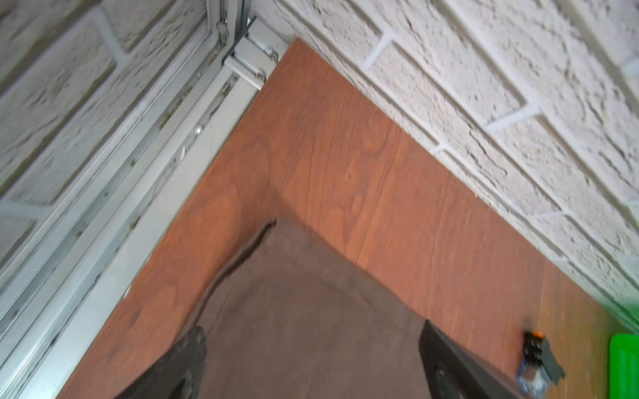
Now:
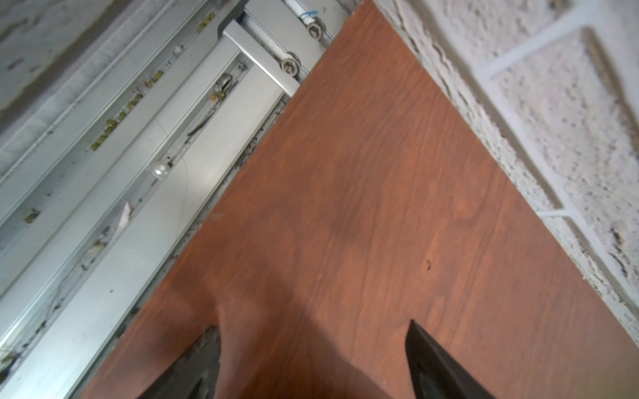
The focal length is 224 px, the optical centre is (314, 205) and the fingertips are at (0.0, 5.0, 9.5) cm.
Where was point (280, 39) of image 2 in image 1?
[254, 63]
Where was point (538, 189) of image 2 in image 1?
[421, 134]
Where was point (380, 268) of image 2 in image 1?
[318, 175]
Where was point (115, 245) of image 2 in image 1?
[180, 166]
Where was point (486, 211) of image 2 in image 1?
[387, 148]
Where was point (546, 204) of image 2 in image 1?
[430, 144]
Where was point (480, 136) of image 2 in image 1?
[378, 105]
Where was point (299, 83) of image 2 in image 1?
[264, 83]
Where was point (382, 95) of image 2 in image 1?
[310, 84]
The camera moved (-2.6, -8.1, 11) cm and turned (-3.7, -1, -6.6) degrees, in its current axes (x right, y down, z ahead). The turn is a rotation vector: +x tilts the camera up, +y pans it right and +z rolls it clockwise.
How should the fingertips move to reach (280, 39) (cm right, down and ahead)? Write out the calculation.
Same point in image 1: (254, 63)
Lens distortion: small
With the camera's turn undone = (254, 63) rotated by (3.7, 1, 6.6) degrees = (274, 36)
Shift in x = 274 - 280 = -6 px, too small to triangulate
Estimated depth ≈ 13.3 cm
Right of the camera ≈ -2.0 cm
Down from the camera ≈ -9.2 cm
Offset = (right, down, depth) - fingertips = (-2.0, -9.2, 13.3) - (0.0, 5.0, 9.5) = (-2.0, -14.2, 3.8) cm
Between the fingers? no
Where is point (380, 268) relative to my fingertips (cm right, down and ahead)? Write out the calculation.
Same point in image 1: (318, 175)
Lens distortion: small
With the camera's turn undone = (318, 175) rotated by (3.7, 1, 6.6) degrees = (326, 161)
Shift in y = 161 - 268 = -107 px
Pixels from centre = 161 - 205 = -44 px
Depth = (focal length · move down - pixels from centre · move ahead) / shift = (224 · (-8.1) - (-44) · 11) / (-107) = (-1814.4 - (-484)) / (-107) = -1330.4 / (-107) = 12.4 cm
Right of the camera ≈ 3.6 cm
Down from the camera ≈ 3.3 cm
Offset = (right, down, depth) - fingertips = (3.6, 3.3, 12.4) - (0.0, 5.0, 9.5) = (3.6, -1.7, 2.9) cm
Between the fingers? no
